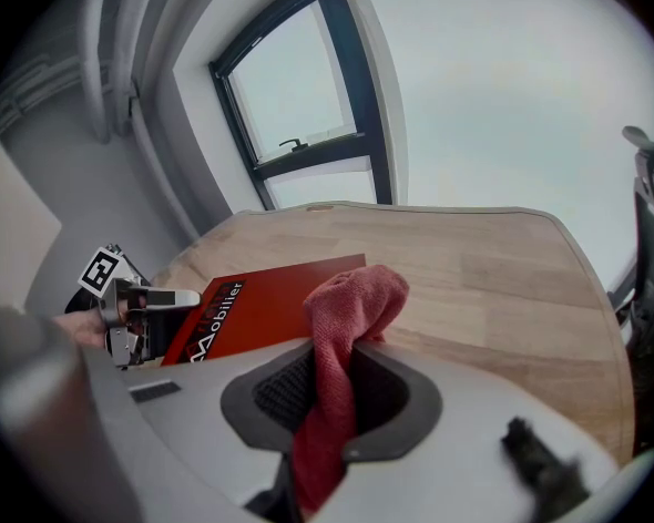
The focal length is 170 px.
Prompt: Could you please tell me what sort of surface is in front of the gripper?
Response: A light wooden tabletop

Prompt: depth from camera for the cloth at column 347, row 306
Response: 9.6 cm

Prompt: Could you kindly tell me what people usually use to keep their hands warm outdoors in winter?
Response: Gloves or mittens

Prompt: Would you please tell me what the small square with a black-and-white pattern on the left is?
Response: It is a printed visual marker, like those cameras use for tracking.

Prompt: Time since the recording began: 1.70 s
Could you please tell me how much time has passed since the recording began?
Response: 1.70 seconds

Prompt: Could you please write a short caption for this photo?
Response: A gripper holds up a crumpled piece of fabric at a table in a room with a window.

